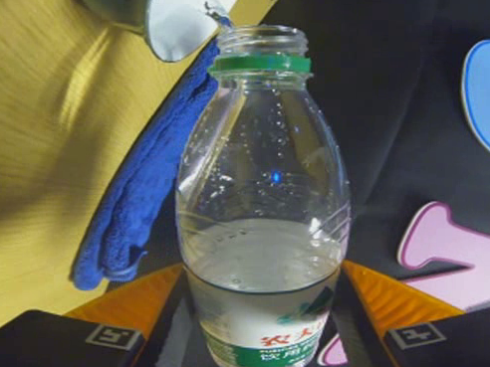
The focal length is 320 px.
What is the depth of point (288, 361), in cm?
11.5
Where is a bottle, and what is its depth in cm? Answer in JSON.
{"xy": [263, 187], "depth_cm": 10.1}
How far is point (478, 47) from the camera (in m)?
0.432
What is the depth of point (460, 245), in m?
0.436
